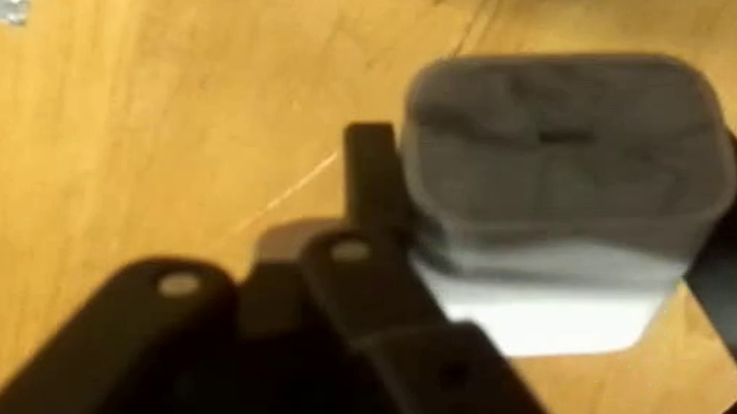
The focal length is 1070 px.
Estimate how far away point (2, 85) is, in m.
0.252
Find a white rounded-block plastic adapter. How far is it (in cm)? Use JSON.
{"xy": [568, 152], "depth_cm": 13.8}
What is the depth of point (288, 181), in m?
0.277
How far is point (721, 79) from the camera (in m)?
0.254
